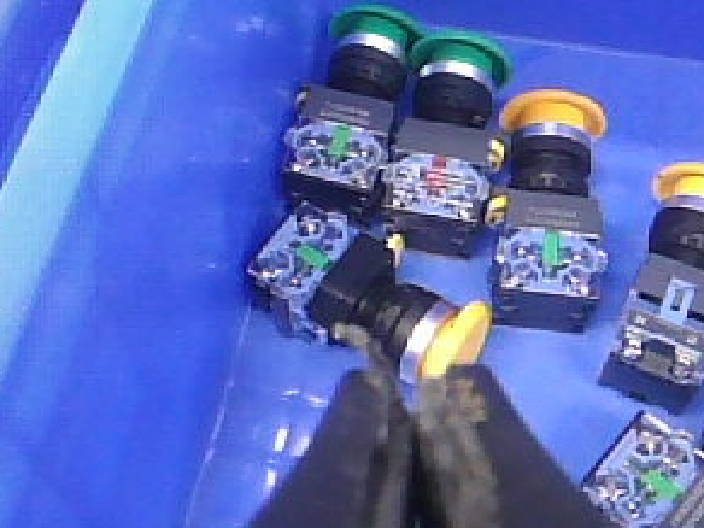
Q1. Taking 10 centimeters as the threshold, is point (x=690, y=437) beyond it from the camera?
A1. yes

